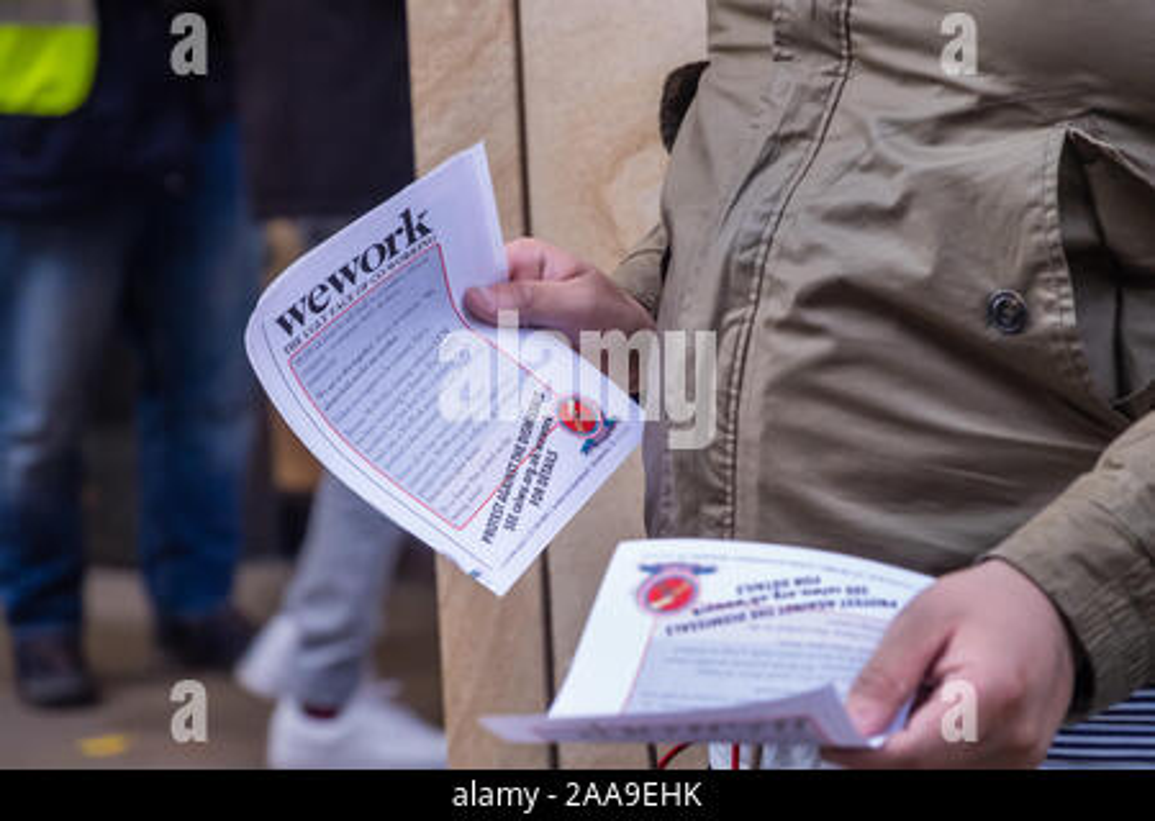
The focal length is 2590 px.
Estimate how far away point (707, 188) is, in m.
1.50
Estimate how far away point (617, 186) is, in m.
1.85
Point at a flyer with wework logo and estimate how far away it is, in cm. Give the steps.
Position in the image: (437, 378)
Endpoints: (329, 239), (550, 537)
Apparent size = √((550 - 329)² + (537 - 239)²) = 371 px
Physical size ≈ 20.5 cm
Distance from the camera = focal length · physical size / apparent size = 2590 · 20.5 / 371 = 143.1 cm
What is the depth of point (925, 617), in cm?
123.9
